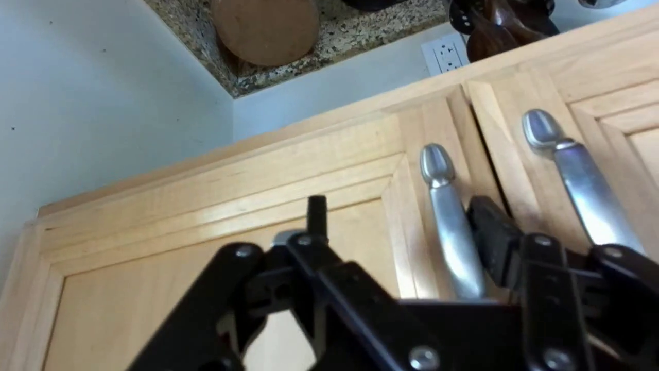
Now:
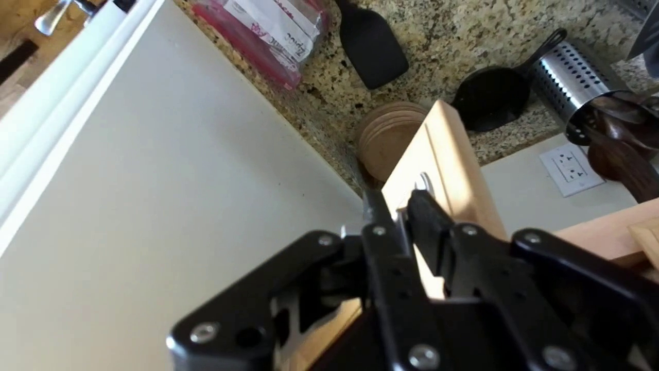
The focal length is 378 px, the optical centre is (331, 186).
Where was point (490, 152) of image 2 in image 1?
[371, 37]
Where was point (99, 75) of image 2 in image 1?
out of view
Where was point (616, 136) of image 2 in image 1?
[499, 22]
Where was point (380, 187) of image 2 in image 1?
[247, 73]
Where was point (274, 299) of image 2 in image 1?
on the gripper
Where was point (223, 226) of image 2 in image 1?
out of view
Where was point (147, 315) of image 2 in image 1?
out of view
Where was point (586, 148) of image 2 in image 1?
[467, 37]
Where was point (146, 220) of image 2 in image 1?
out of view
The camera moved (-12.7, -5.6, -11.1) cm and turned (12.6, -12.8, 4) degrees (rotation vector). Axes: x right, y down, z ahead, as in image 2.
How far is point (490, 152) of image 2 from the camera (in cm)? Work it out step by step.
Match in image 1: (371, 37)
Lens distortion: small
Corrected for the turn = (371, 37) rotated by (-12.6, 12.8, -4) degrees = (447, 117)
Disparity in x = 447 - 490 = -43 px
Pixels from centre = 447 - 331 = 116 px
Depth = (focal length * move right - pixels from centre * move ahead) / disparity = (378 * (-12.7) - 116 * (-11.1)) / (-43) = (-4800.6 - (-1287.6)) / (-43) = -3513 / (-43) = 81.7 cm
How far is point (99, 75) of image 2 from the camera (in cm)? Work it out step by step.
Match in image 1: out of view, so can't triangulate
Estimated depth: about 44.3 cm
